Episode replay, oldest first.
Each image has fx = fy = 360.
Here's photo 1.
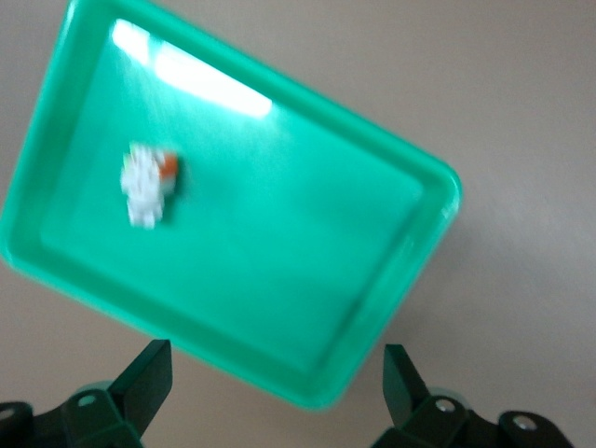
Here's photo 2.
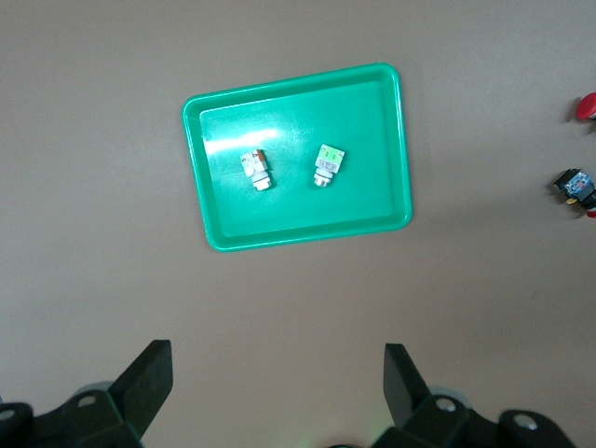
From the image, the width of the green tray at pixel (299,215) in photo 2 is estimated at 34.0 cm.
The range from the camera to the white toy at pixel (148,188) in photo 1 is 28.2 cm.
